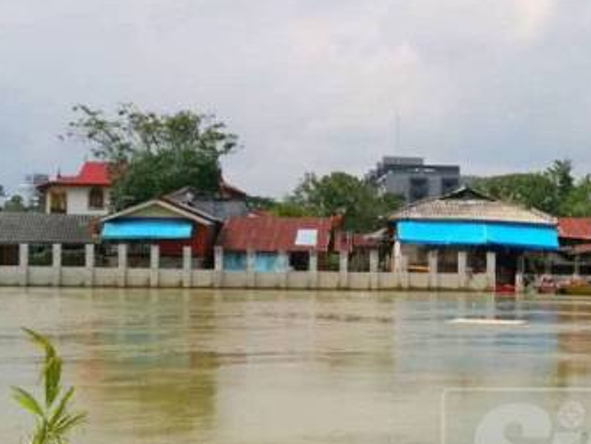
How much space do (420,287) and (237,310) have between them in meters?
20.0

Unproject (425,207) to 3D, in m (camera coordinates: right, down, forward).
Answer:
(6.33, -0.69, 56.41)

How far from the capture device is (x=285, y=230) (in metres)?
58.6

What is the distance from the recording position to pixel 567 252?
5794cm

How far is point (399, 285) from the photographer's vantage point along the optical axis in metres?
52.4

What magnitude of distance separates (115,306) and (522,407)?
2394cm

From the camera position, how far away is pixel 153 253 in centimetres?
5398

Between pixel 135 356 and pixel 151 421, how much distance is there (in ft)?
22.1

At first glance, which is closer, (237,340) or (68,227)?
(237,340)

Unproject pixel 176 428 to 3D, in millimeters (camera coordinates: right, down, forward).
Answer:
(-1070, 1859, 10525)

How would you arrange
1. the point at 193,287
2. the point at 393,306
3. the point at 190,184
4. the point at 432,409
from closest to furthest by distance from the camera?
the point at 432,409 < the point at 393,306 < the point at 193,287 < the point at 190,184

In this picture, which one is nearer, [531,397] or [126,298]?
[531,397]

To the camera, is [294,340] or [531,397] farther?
[294,340]

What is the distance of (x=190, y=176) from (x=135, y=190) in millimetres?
2996

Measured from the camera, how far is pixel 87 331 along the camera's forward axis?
914 inches

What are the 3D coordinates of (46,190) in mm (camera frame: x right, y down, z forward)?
(-14854, -1906, 70487)

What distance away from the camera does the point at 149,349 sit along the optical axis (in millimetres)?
18973

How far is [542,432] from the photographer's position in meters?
10.1

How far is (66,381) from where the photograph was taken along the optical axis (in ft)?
46.5

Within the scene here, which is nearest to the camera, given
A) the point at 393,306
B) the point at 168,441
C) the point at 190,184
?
the point at 168,441

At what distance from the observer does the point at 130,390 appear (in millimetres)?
13341

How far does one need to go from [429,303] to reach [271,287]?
13593mm

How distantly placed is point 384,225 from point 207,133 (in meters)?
11.2
